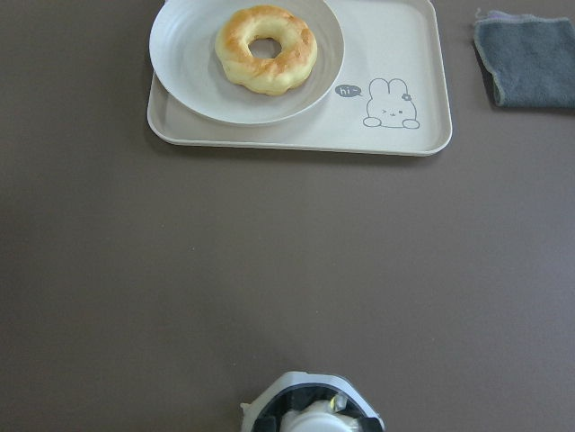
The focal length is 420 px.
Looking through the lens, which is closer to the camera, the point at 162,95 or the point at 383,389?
the point at 383,389

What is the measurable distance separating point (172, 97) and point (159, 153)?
6.3cm

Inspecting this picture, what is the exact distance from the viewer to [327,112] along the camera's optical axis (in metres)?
0.43

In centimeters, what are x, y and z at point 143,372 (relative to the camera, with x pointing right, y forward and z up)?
(-11.7, 33.7, -12.4)

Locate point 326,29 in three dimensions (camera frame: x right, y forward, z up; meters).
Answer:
(0.042, 0.454, 0.205)

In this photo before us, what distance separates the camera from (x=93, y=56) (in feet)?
1.45

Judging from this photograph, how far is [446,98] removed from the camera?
0.44 metres

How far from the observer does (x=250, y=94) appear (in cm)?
43.0

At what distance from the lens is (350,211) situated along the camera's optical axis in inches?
15.68

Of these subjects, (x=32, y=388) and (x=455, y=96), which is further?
(x=455, y=96)

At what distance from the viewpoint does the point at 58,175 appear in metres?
0.39

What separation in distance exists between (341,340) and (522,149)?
276 mm

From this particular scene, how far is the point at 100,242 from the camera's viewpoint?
1.220ft

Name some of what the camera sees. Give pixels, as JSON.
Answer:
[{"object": "cap", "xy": [310, 421]}]

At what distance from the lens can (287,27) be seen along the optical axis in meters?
0.43

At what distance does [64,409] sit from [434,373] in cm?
29.9

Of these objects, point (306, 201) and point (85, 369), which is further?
point (306, 201)

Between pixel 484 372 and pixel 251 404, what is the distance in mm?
198
